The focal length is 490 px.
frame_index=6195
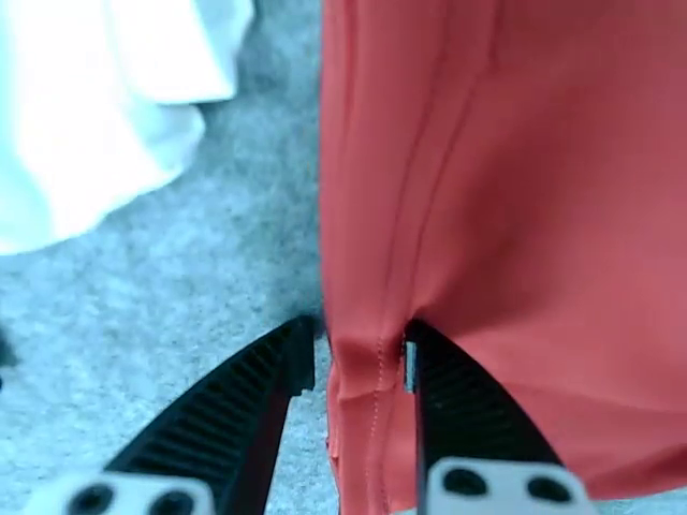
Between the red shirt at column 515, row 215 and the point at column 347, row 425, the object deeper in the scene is the point at column 347, row 425.
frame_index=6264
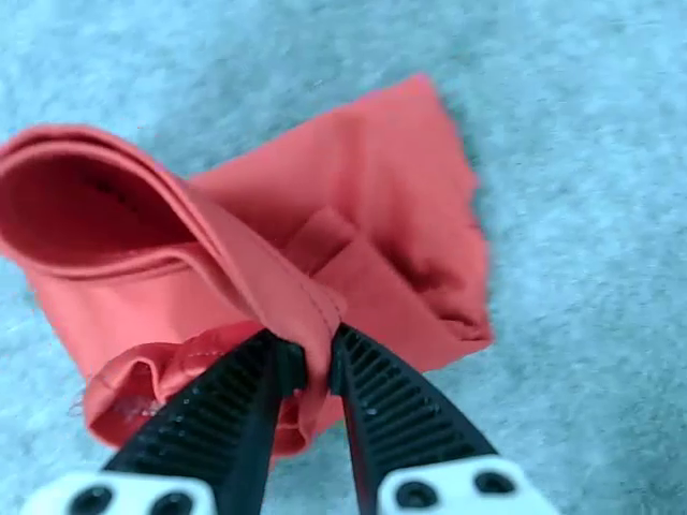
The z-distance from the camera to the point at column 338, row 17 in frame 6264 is 0.211 m.
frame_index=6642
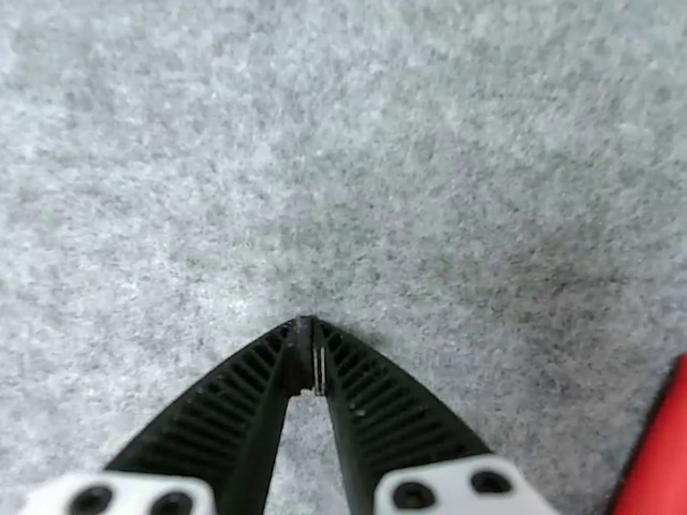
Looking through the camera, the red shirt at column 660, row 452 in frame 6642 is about 0.122 m away.
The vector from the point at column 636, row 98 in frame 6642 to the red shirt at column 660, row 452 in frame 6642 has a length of 0.087 m.
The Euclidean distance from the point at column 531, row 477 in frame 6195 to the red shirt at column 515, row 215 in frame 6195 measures 0.049 m.
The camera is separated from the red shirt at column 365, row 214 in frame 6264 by 0.210 m.
